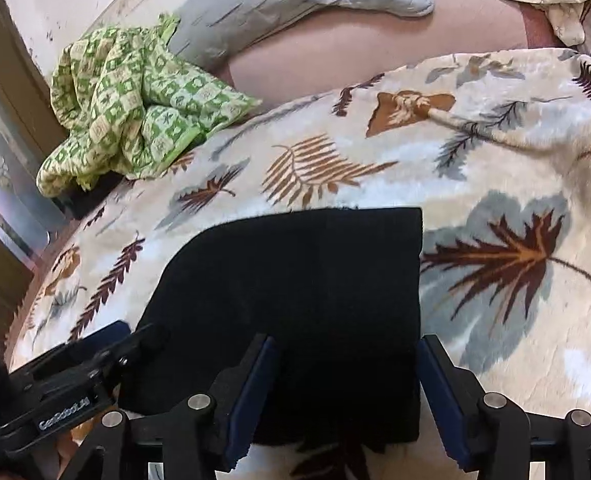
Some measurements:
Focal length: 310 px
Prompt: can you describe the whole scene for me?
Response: a dark folded cloth item sits in the middle of a cream cover with a leaf print, and black gripper parts reach in from the bottom of the view. behind it there's a bunched-up green patterned cloth on the left, along with some grey fabric and a pinkish padded area at the back.

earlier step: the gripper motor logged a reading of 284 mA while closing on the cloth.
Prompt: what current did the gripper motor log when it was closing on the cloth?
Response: it logged 284 mA.

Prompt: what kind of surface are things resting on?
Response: they're on a soft, cream-coloured cover printed with brown and grey leaves, like a bedspread.

Prompt: What's the distance from my viewpoint to the pants located at x=311, y=306? Use cm. Roughly is fine.
Response: 15

Prompt: If you measured from the camera, would the spot at x=539, y=109 or the spot at x=365, y=382 be closer?
Response: spot at x=365, y=382

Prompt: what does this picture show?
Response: a folded piece of black fabric lies on a leaf-patterned cover in front of a robot gripper, with a crumpled green and white cloth further back.

